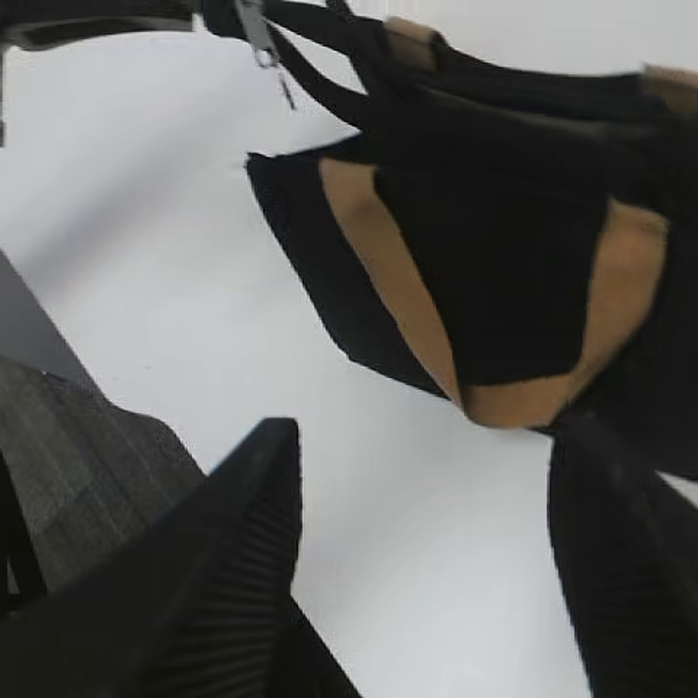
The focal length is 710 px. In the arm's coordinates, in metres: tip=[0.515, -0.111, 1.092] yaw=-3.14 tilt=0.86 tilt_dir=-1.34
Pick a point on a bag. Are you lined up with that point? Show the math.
Bag: at (546, 247)
Going straight down, the gripper lands at: (562, 577)
Error right in the image ≈ 0.015 m, ignoring height (the point only appears left of the landing spot because of the viewpoint)
Error up in the image ≈ 0.127 m
Image right, in the arm's axes = (cos(yaw), sin(yaw)) = (cos(-3.14), sin(-3.14)) = (-1.000, -0.002)
Image up, in the arm's axes = (-sin(yaw), cos(yaw)) = (0.002, -1.000)
Move = error right × image right + error up × image up = 0.015 × (-1.000, -0.002) + 0.127 × (0.002, -1.000) = (-0.015, -0.127) m
Target = tip + move = (0.515, -0.111) + (-0.015, -0.127) = (0.500, -0.238) m
Length of the move = √((-0.015)² + (-0.127)²) = 0.128 m
Lined up (within 0.02 m)? 0.128 ≥ 0.02, so no
